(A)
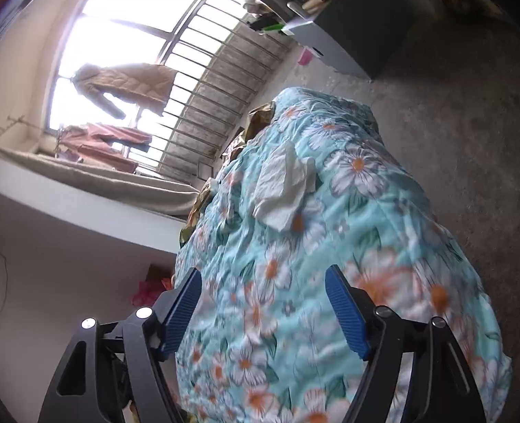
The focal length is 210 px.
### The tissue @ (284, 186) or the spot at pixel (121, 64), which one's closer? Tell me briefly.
The tissue @ (284, 186), I think.

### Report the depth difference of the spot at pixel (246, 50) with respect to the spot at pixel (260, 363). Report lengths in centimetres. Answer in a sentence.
Depth difference is 147.4 centimeters.

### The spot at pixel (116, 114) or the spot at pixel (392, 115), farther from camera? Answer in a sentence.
The spot at pixel (116, 114) is the farther one.

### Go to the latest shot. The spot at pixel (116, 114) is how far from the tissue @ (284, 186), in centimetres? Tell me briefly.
Just about 164.0 centimeters.

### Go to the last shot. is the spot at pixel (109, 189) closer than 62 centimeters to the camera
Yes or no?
No.

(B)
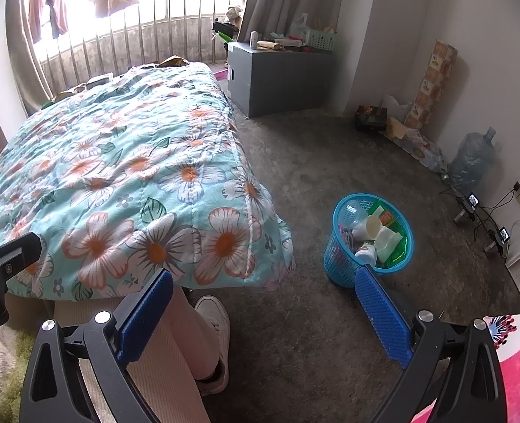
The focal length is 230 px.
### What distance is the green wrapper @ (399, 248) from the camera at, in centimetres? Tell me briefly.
Depth: 57.0 centimeters.

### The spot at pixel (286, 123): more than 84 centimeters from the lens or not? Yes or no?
Yes.

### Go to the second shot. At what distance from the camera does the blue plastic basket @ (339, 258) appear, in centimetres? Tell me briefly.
59.0 centimeters, roughly.

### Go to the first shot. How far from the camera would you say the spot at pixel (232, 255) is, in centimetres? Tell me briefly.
Looks like 32.9 centimeters.

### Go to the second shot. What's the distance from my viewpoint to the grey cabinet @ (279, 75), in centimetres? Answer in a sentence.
I'd say 111.8 centimeters.

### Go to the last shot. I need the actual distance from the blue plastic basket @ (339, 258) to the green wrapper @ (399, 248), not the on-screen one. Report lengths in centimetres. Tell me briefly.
About 19.5 centimeters.

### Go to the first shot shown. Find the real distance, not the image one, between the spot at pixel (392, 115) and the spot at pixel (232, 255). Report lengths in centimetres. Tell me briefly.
Straight line: 80.7 centimeters.

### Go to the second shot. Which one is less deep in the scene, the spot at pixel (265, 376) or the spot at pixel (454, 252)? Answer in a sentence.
That would be the spot at pixel (265, 376).

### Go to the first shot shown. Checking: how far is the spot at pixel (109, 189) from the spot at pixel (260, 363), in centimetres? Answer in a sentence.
That's roughly 149.5 centimeters.

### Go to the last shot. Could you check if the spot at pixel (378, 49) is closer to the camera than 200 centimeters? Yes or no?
Yes.

